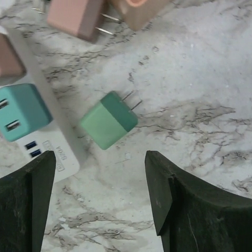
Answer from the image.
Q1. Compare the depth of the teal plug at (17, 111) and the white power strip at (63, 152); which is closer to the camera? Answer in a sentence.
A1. The nearer to the camera, of the teal plug at (17, 111) and the white power strip at (63, 152), is the teal plug.

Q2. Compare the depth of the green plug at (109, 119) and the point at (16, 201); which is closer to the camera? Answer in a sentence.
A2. The nearer to the camera, of the green plug at (109, 119) and the point at (16, 201), is the point at (16, 201).

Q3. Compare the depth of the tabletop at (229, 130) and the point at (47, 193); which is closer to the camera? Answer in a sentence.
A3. The nearer to the camera, of the tabletop at (229, 130) and the point at (47, 193), is the point at (47, 193).

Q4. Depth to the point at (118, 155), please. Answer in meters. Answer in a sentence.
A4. The point at (118, 155) has a depth from the camera of 0.253 m.

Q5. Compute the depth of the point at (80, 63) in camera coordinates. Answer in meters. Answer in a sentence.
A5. The estimated depth of the point at (80, 63) from the camera is 0.231 m.

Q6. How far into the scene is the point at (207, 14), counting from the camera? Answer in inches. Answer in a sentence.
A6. The z-distance from the camera to the point at (207, 14) is 8.6 in.

